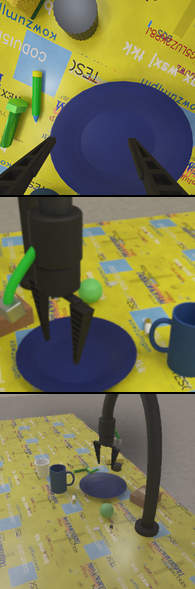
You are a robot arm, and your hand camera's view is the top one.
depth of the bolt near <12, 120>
About 175 millimetres
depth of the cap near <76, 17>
About 127 millimetres
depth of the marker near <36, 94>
About 171 millimetres
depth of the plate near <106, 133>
About 188 millimetres
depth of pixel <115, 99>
About 167 millimetres
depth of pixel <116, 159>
About 199 millimetres
